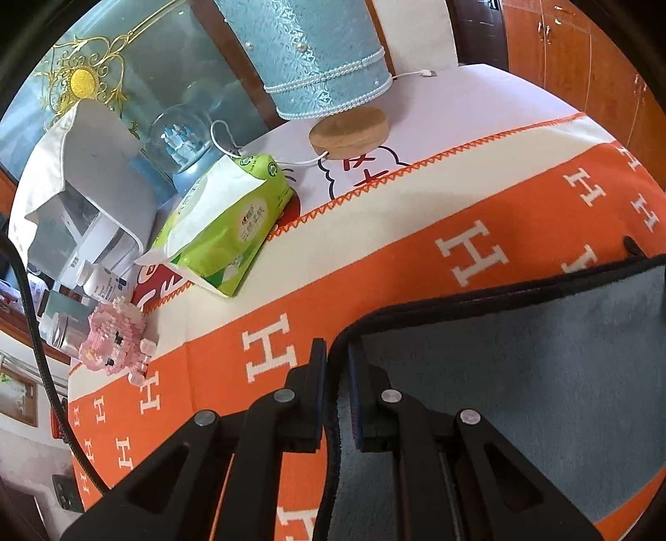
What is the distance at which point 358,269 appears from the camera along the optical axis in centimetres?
19.8

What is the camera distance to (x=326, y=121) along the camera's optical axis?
28.6 cm

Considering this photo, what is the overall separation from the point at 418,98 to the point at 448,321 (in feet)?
1.111

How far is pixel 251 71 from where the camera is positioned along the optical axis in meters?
0.334

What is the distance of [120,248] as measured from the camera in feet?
1.033

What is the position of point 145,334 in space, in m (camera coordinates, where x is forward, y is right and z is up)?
(0.257, -0.236, -0.067)

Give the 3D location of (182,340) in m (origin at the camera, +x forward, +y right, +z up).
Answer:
(0.229, -0.154, -0.060)

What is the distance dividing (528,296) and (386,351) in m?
0.105

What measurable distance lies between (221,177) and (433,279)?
210mm

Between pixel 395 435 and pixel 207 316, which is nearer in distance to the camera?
pixel 395 435

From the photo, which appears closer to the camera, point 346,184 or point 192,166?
point 346,184

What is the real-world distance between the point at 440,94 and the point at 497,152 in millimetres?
168

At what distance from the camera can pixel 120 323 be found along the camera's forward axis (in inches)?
8.28

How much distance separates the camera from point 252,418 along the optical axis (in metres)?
0.066

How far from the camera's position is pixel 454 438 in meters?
0.062

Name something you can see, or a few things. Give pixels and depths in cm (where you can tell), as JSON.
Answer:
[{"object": "green tissue pack", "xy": [224, 224], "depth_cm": 19.4}, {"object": "towel", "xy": [520, 374], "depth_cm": 11.6}, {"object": "white box", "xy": [79, 175]}, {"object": "blue lamp", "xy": [316, 54]}, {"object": "orange blanket", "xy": [396, 266], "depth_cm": 18.8}]

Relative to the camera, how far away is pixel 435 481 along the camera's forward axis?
43mm

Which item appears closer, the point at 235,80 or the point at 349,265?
the point at 349,265
